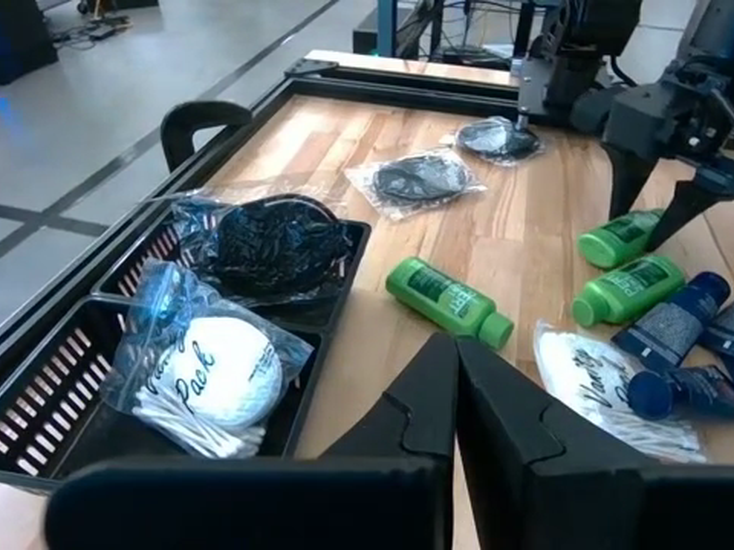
<question>which is nearer, point (x=194, y=324) or point (x=357, y=262)
Tell me briefly.</question>
<answer>Point (x=194, y=324) is nearer the lens.</answer>
<question>If I drew a straight line from point (x=509, y=222) to point (x=546, y=275), how long would it be? Give it in m. Tell me briefly.</question>
<answer>~0.08 meters</answer>
<question>Calculate the distance from point (x=107, y=60) to point (x=230, y=97). Give it in m. Tell me briefly.</question>
<answer>Straight line: 1.20 meters.</answer>
<question>depth of point (x=230, y=97)
Give it in m. Tell me briefly.</question>
<answer>Depth: 3.13 meters.</answer>
<question>Find the distance between point (x=546, y=275) and the camera. Give it in m. Tell me briefly.</question>
<answer>The depth is 0.42 meters.</answer>
<question>i need the depth for point (x=509, y=222)
Give it in m. Tell me briefly.</question>
<answer>It's roughly 0.48 meters from the lens.</answer>
<question>Estimate how far point (x=194, y=324) lies from point (x=684, y=93) in the physical scene. Give it in m. Tell me briefly.</question>
<answer>It's about 0.38 meters.</answer>
